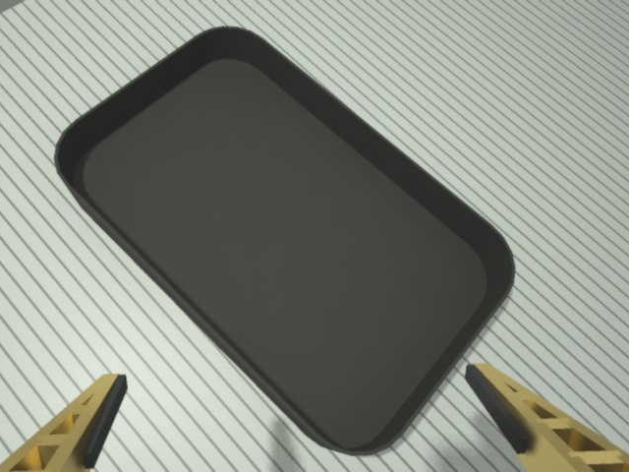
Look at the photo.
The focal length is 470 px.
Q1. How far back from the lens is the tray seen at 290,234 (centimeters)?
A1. Somewhere near 35.7 cm.

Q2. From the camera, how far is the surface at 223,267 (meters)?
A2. About 0.338 m from the camera.

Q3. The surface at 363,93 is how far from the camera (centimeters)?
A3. It's 42.0 cm away.

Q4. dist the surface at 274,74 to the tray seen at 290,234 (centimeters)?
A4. Estimated: 14.1 cm.

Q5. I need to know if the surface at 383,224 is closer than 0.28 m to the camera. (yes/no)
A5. No.

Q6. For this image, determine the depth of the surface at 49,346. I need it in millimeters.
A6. The depth is 302 mm.

